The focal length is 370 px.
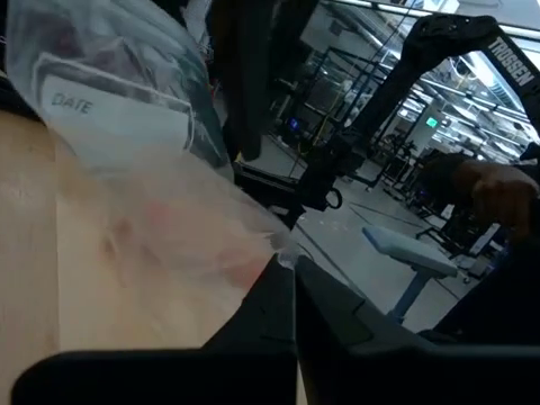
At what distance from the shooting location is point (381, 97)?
68.2 centimetres

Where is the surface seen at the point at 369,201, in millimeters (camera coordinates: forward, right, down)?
(4879, 1321, -7)

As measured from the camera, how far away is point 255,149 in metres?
0.15

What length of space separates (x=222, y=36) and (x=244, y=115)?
32mm

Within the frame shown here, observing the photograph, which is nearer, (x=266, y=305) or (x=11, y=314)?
(x=266, y=305)

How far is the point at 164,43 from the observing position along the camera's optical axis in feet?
0.40

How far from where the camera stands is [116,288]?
0.28 meters

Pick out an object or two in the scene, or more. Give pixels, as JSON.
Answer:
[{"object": "white label reading DATE", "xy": [114, 107]}]

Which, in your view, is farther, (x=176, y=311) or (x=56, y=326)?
(x=176, y=311)

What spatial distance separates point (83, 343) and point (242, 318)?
0.20m

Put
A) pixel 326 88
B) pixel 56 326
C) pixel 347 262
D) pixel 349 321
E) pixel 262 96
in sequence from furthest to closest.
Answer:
pixel 326 88 > pixel 347 262 > pixel 56 326 > pixel 262 96 > pixel 349 321

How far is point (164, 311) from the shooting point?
0.28m

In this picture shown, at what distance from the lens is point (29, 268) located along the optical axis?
9.82 inches

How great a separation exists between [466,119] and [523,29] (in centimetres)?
104.1

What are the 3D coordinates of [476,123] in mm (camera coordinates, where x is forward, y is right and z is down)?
(4427, 2487, -956)

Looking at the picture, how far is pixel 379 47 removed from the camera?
467.9 centimetres

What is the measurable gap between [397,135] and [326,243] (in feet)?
7.36

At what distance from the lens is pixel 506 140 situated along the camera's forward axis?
14.351 ft
